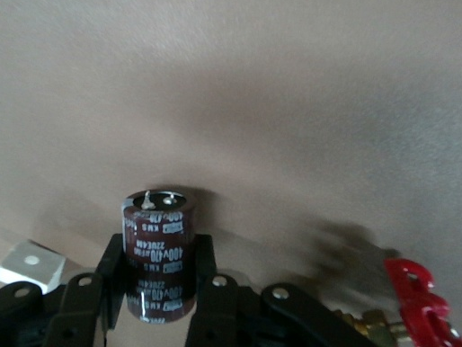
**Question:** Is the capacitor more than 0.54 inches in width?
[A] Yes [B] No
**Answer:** A

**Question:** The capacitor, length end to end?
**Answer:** 2 inches

